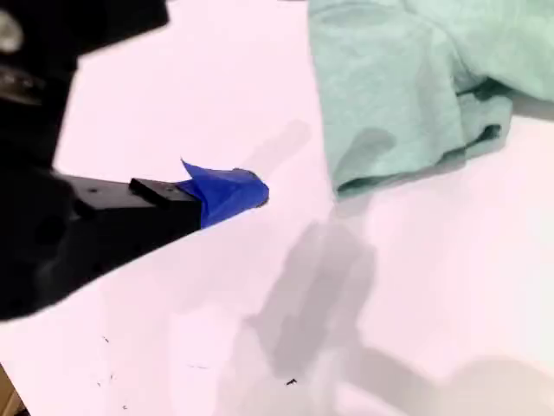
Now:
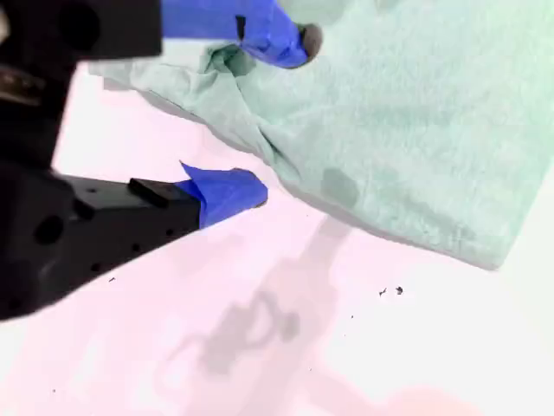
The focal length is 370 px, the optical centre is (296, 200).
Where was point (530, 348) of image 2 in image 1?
out of view
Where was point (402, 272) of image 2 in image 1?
out of view
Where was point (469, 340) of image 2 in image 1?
out of view
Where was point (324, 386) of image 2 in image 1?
out of view
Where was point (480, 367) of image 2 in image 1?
out of view
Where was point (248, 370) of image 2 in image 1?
out of view
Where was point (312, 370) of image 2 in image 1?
out of view
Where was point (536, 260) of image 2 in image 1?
out of view
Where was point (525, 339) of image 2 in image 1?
out of view
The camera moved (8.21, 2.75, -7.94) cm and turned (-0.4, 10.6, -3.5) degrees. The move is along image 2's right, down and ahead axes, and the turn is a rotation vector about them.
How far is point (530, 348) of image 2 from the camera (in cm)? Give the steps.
Same point in image 1: out of view, so can't triangulate
Depth ≈ 12.8 cm
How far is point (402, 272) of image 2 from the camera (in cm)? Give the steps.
Same point in image 1: out of view, so can't triangulate
Depth ≈ 15.1 cm
